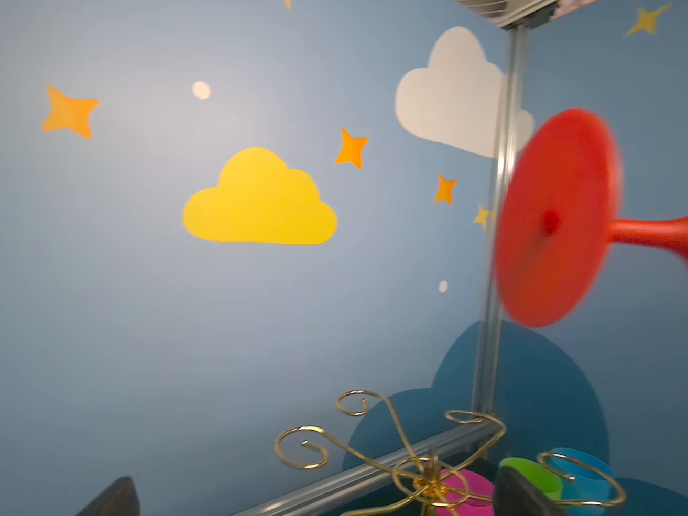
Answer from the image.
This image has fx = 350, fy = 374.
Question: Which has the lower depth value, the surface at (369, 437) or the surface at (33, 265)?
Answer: The surface at (33, 265) is nearer the lens.

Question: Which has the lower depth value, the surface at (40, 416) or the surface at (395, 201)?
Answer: The surface at (40, 416) is nearer the lens.

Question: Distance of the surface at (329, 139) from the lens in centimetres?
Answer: Roughly 58.5 cm.

